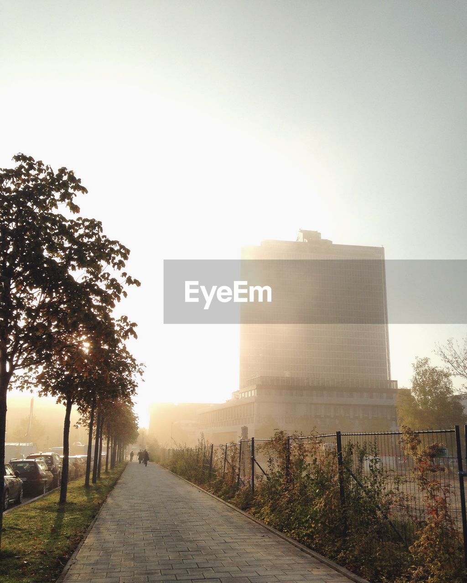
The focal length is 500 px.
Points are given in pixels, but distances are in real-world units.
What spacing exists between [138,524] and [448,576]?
793 cm

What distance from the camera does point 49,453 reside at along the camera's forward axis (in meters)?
28.4

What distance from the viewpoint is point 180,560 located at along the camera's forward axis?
818 centimetres

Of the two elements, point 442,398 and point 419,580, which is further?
point 442,398

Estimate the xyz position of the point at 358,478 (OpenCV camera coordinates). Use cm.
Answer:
(226, 339, 911)

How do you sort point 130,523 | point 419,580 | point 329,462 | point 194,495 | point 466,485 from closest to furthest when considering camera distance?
point 419,580 < point 466,485 < point 329,462 < point 130,523 < point 194,495

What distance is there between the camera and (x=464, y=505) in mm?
6512

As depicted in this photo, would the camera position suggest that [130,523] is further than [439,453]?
Yes

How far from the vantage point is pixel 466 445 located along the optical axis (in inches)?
256

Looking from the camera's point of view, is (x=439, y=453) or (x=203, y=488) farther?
(x=203, y=488)

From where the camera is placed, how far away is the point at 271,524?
11844 mm

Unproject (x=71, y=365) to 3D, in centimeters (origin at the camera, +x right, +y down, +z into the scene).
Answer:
(-331, 152, 1027)

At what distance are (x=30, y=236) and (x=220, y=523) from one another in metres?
8.19

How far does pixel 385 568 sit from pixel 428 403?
54.5m

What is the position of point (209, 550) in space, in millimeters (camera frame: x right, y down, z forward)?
(-428, 4646, 8992)

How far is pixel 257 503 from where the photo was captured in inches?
567

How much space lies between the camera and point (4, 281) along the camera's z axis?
27.9 ft

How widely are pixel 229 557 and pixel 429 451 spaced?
3.83 m

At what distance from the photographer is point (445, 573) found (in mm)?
6367

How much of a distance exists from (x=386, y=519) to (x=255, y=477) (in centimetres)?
851

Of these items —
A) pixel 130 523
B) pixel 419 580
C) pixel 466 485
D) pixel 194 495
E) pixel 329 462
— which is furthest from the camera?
pixel 194 495

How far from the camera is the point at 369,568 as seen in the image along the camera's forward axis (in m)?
7.48

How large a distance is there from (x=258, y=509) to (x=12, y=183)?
10321mm
